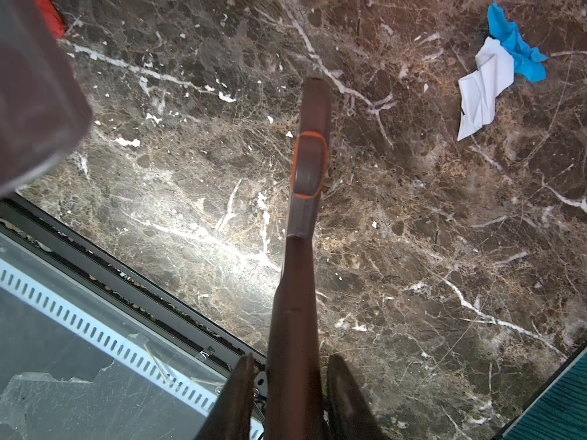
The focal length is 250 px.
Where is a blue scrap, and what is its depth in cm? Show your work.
Location: (517, 53)
Edges: (488, 19), (544, 79)
Apparent span = √((544 − 488)² + (79 − 19)²) = 82 px
Actual span ≈ 8.4 cm
Distance = focal length × actual span ÷ apparent span = 250 × 8.4 ÷ 82 = 25.6 cm
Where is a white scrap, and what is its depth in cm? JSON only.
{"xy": [483, 91], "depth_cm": 26.9}
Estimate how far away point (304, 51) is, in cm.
28.3
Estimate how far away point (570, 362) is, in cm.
33.3
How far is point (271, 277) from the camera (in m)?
0.331
